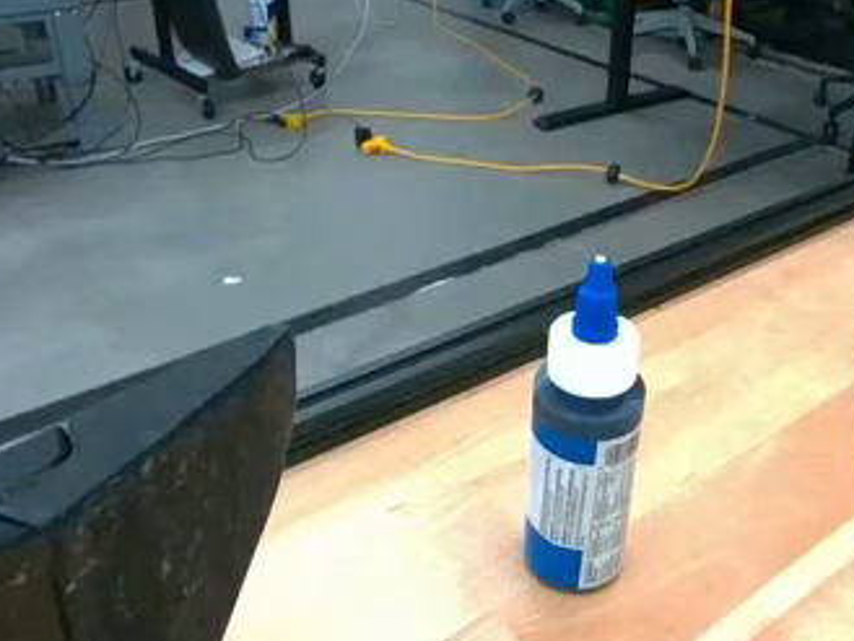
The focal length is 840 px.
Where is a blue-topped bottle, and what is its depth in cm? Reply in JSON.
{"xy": [582, 426], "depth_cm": 24.7}
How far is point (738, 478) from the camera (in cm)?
33.1
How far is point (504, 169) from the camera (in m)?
2.597
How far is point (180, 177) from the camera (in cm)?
247.2
